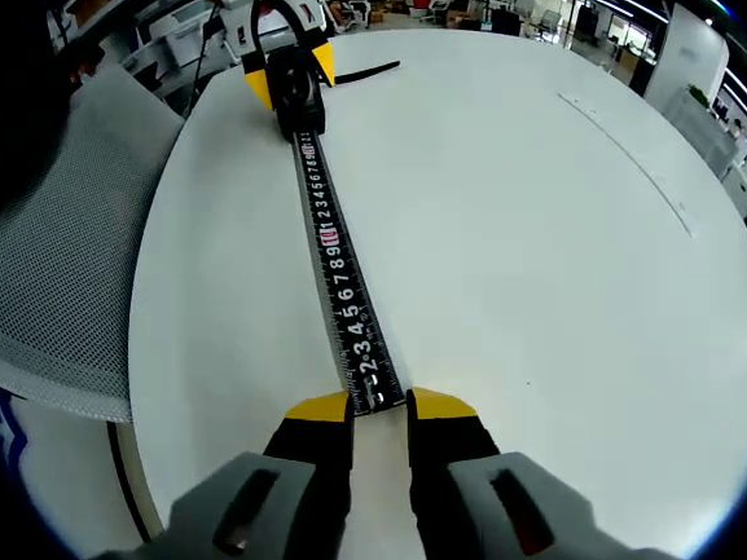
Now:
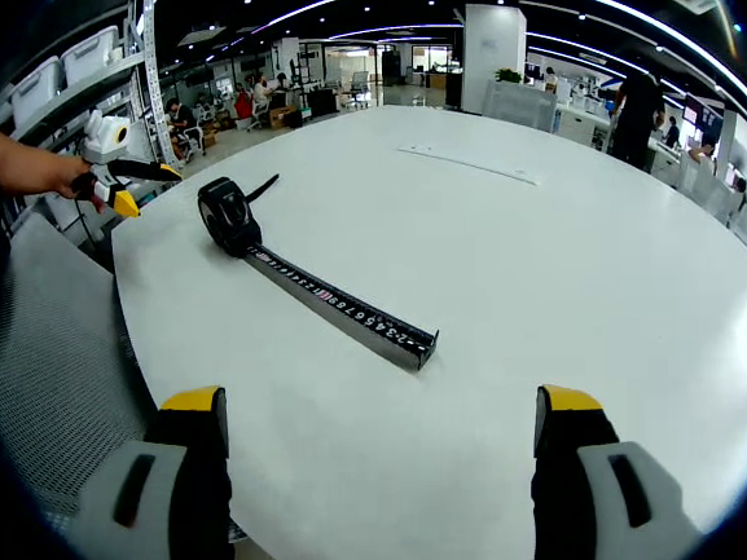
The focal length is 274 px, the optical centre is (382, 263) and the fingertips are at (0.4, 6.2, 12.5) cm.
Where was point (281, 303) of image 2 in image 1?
[289, 217]
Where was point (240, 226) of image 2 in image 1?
[299, 107]
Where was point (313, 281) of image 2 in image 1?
[334, 210]
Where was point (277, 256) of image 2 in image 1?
[322, 156]
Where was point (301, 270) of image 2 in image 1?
[331, 187]
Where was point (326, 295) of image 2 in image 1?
[332, 239]
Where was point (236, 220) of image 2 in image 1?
[293, 98]
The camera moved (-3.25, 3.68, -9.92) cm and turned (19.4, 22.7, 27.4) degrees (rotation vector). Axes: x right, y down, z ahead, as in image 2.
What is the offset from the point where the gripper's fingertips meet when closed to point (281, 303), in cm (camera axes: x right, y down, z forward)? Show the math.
Match in image 1: (289, 217)
Lens distortion: small
Corrected for the turn = (289, 217) rotated by (-19.4, -22.7, -27.4) degrees = (148, 404)
Disparity in x = 148 - 281 = -133 px
Pixels from centre = 148 - 382 = -234 px
Depth = (focal length × move right - pixels from centre × move ahead) / disparity = (274 × (-3.25) - (-234) × (-9.92)) / (-133) = (-890.5 - 2321.28) / (-133) = -3211.78 / (-133) = 24.1 cm
Right of the camera ≈ -9.4 cm
Down from the camera ≈ 3.7 cm
Offset = (right, down, depth) - fingertips = (-9.4, 3.7, 24.1) - (0.4, 6.2, 12.5) = (-9.8, -2.5, 11.6) cm
Is that point where the fingertips would close? no
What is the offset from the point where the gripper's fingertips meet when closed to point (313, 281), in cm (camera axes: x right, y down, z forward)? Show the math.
Match in image 1: (334, 210)
Lens distortion: small
Corrected for the turn = (334, 210) rotated by (-19.4, -22.7, -27.4) degrees = (209, 363)
Disparity in x = 209 - 313 = -104 px
Pixels from centre = 209 - 382 = -173 px
Depth = (focal length × move right - pixels from centre × move ahead) / disparity = (274 × (-3.25) - (-173) × (-9.92)) / (-104) = (-890.5 - 1716.16) / (-104) = -2606.66 / (-104) = 25.1 cm
Right of the camera ≈ -6.5 cm
Down from the camera ≈ 1.7 cm
Offset = (right, down, depth) - fingertips = (-6.5, 1.7, 25.1) - (0.4, 6.2, 12.5) = (-6.9, -4.5, 12.6) cm
Is that point where the fingertips would close? no
